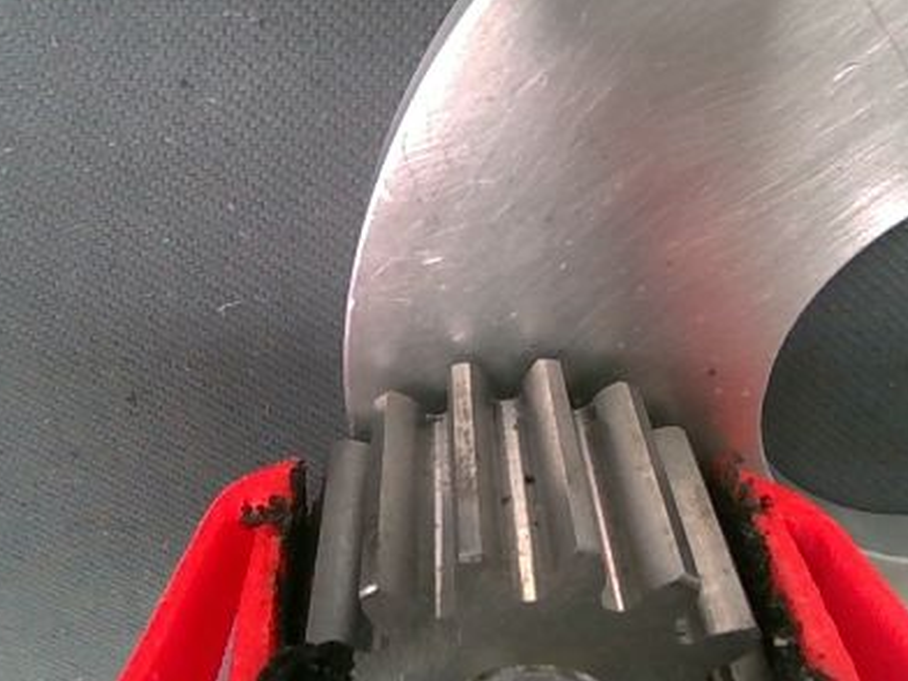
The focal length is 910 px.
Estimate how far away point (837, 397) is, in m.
0.103
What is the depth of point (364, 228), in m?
0.086
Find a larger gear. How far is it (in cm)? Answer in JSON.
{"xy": [529, 577], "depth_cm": 7.3}
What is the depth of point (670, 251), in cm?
8.7
